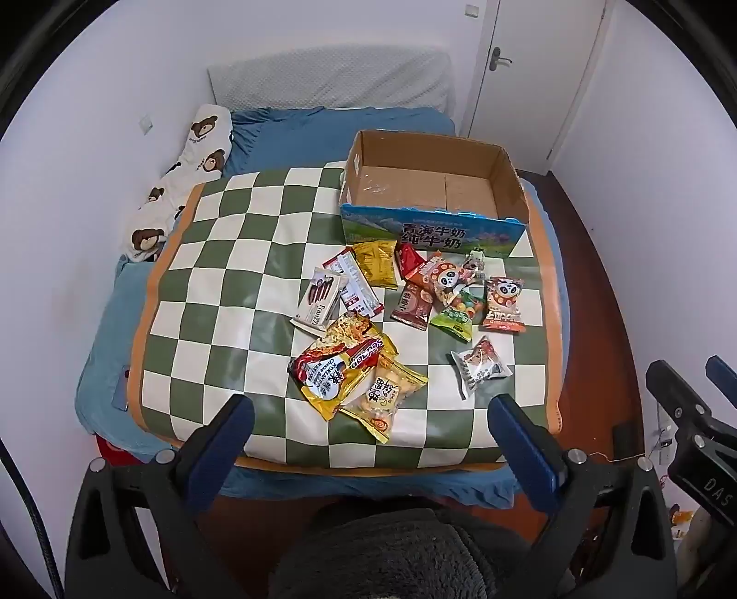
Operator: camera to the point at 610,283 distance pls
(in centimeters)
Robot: 132.2 centimeters, roughly.
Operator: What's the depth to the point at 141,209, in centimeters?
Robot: 75.9 centimeters, roughly.
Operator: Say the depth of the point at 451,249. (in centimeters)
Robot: Its depth is about 46.5 centimeters.
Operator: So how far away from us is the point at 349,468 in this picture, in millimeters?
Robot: 377 millimeters.
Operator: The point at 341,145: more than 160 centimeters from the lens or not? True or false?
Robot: False
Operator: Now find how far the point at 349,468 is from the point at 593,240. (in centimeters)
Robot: Approximately 192.6 centimeters.
